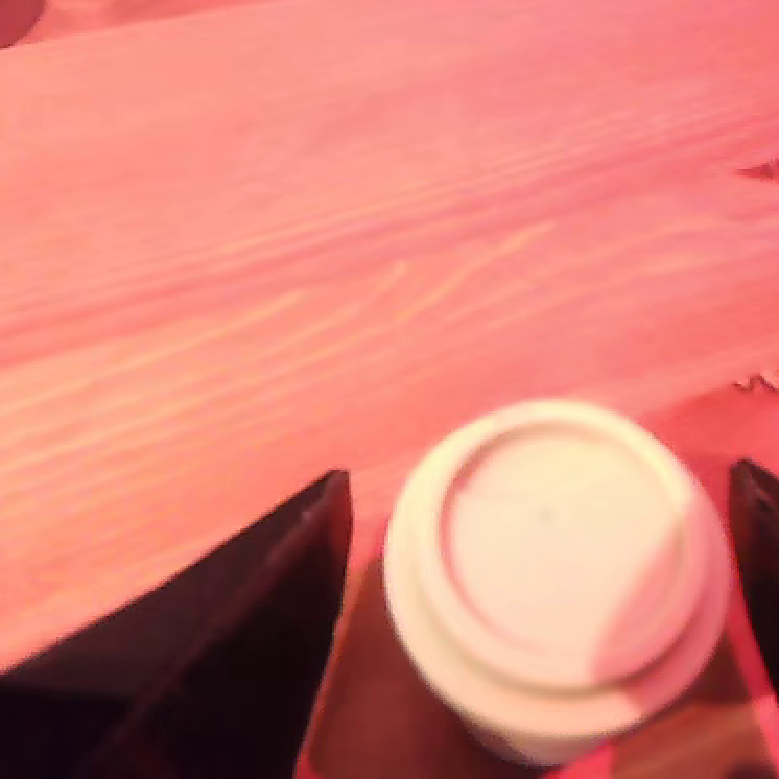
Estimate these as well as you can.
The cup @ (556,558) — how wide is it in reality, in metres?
I'd say 0.034 metres.
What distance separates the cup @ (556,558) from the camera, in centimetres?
Looks like 9.7 centimetres.
